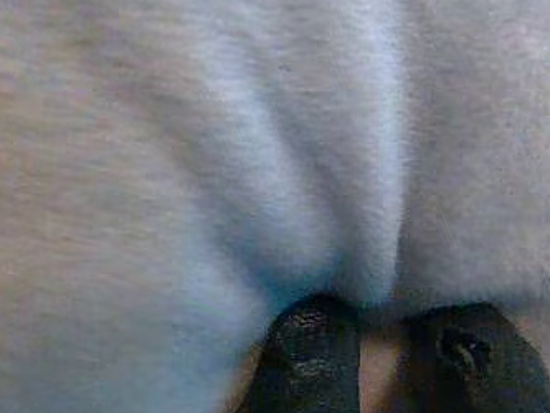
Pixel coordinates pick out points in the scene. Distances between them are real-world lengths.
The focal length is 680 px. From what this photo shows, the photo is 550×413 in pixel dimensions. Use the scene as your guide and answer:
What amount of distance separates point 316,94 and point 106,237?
2.5cm

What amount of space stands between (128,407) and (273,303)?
0.020 m

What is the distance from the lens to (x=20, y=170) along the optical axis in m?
0.064

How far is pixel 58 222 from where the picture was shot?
0.065m

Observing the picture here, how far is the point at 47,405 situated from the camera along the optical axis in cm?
6.9

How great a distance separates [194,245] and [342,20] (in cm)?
2.7

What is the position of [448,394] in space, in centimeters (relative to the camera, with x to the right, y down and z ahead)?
(2.0, 2.1, 7.4)

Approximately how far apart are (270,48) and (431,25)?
2.0 cm

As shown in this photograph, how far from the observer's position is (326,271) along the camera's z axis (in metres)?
0.081

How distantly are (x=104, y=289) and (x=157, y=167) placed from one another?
0.51 inches

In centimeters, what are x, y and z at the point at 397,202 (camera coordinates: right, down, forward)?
(1.4, 0.0, 7.9)

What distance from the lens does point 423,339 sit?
8.1cm

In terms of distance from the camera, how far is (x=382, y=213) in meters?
0.078

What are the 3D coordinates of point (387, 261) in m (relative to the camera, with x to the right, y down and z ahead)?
(0.014, 0.007, 0.081)

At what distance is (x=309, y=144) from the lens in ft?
0.238

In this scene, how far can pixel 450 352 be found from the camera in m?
0.076

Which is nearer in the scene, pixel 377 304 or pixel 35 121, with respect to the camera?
pixel 35 121

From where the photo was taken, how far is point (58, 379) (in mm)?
68
